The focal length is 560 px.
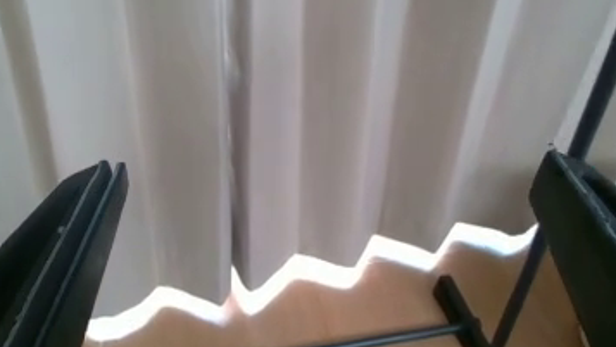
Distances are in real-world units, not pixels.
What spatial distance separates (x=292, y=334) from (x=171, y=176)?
0.372m

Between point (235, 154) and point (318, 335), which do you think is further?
point (318, 335)

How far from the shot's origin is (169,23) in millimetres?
750

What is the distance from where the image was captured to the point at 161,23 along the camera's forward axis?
75.1 cm

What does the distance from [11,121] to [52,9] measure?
0.190 m

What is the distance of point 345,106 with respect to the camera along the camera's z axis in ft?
2.982

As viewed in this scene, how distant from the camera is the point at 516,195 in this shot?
116.7cm

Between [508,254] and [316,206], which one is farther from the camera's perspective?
[508,254]

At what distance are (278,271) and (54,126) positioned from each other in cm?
52.8

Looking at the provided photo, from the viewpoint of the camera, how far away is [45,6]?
26.89 inches

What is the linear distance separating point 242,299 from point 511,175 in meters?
0.579

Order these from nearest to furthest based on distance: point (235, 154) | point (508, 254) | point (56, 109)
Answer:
point (56, 109) → point (235, 154) → point (508, 254)

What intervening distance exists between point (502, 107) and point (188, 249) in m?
0.608

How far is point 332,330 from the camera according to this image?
1.049 metres

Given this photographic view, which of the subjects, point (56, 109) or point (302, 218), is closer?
point (56, 109)

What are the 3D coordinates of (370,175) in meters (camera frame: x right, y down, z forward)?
(0.110, 0.003, 1.022)

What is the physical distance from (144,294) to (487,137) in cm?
69.3

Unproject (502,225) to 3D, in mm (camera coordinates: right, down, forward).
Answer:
(412, 110, 1217)

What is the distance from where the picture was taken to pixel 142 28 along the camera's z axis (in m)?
0.758

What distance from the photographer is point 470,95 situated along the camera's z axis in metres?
0.943

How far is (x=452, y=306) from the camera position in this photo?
3.535ft

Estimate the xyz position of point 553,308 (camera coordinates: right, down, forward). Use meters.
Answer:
(0.481, 0.265, 1.122)

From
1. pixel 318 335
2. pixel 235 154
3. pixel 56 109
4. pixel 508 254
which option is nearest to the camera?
pixel 56 109
